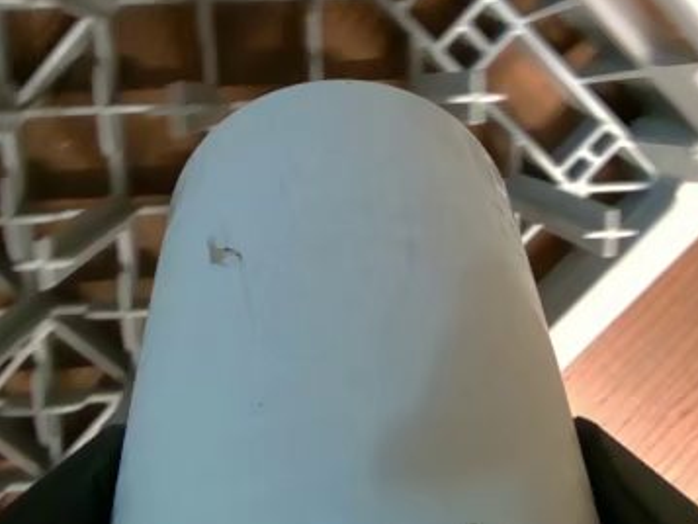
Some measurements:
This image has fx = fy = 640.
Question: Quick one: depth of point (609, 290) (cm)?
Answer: Looks like 24.7 centimeters.

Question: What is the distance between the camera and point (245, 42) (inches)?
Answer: Maybe 9.2 inches.

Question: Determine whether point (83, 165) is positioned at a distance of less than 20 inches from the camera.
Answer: yes

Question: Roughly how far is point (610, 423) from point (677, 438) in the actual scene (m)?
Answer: Roughly 0.036 meters.

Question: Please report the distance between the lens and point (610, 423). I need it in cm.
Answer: Its depth is about 29.8 centimeters.

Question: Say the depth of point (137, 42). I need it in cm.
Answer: Maybe 23.0 centimeters.

